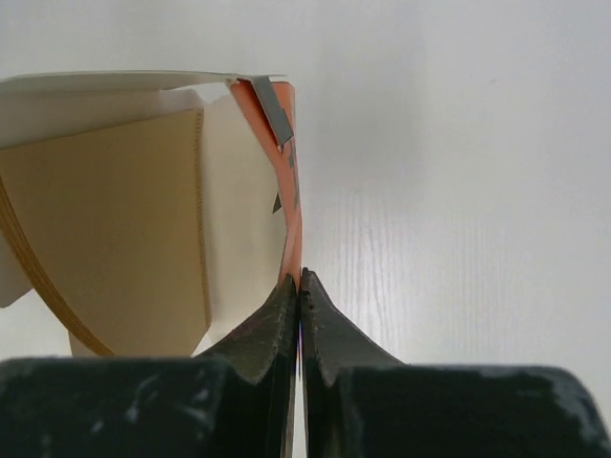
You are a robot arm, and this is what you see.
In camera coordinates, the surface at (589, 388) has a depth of 13.5 inches.
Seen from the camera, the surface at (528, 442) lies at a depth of 1.2 inches.
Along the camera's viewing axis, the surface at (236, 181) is 8.1 inches out.
